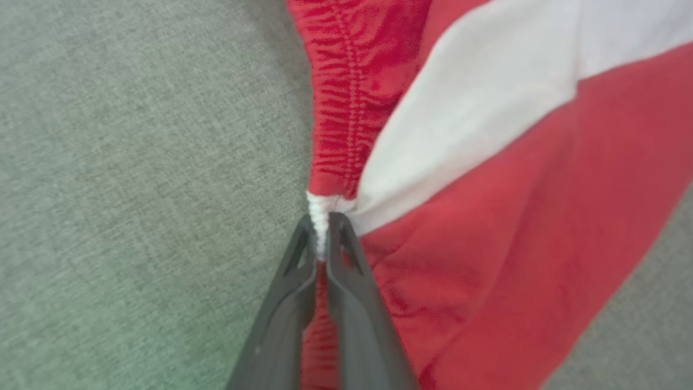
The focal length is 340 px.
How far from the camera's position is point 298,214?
106mm

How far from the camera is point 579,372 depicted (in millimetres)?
109

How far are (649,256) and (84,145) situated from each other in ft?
0.654

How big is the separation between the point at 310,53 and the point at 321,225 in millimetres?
56

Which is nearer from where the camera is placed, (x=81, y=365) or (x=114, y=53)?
(x=81, y=365)

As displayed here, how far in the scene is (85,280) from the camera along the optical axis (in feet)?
0.300

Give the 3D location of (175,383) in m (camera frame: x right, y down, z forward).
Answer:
(-0.048, 0.053, 0.088)

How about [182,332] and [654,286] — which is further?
[654,286]

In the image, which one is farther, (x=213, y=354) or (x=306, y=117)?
(x=306, y=117)

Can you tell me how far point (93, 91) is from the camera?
111 mm

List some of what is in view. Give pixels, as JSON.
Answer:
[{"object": "garment", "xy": [499, 157]}]

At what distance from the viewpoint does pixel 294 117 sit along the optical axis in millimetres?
116

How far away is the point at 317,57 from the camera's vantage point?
0.363ft

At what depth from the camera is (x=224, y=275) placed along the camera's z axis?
9.8 cm

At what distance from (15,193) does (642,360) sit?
8.40 inches

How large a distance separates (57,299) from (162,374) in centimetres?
3.9

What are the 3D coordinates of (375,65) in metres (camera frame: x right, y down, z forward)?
(0.009, -0.042, 0.112)

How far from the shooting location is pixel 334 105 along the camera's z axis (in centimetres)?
10.8
